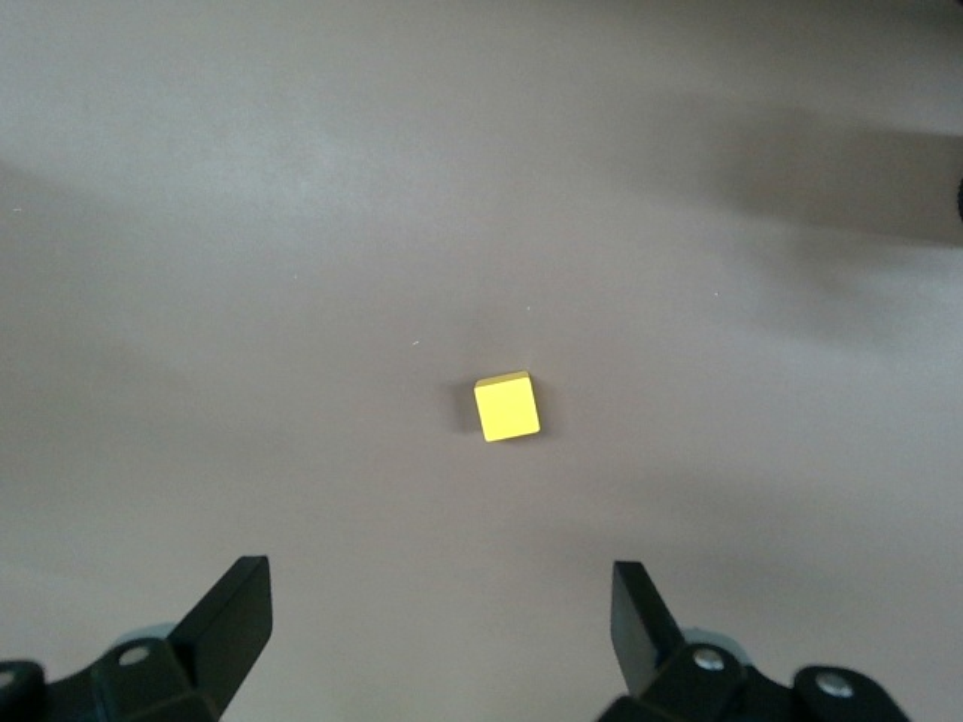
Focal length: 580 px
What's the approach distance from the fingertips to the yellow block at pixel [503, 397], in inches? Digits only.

13.7

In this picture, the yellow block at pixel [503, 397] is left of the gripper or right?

right

